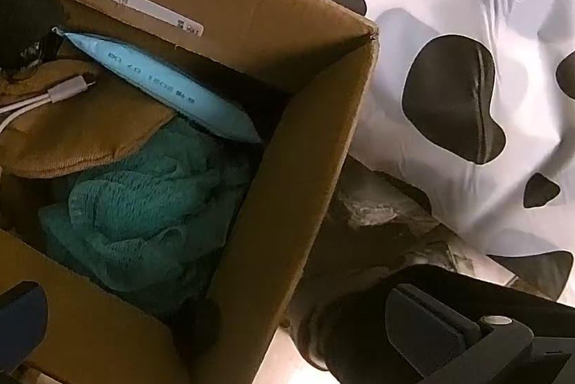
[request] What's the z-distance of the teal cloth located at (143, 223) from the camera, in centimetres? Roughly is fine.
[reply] 23 centimetres
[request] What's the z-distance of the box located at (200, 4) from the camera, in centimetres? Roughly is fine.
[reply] 22 centimetres
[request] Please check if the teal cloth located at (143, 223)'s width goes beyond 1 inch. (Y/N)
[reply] Y
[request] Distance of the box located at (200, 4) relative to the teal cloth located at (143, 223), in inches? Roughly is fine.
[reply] 4 inches
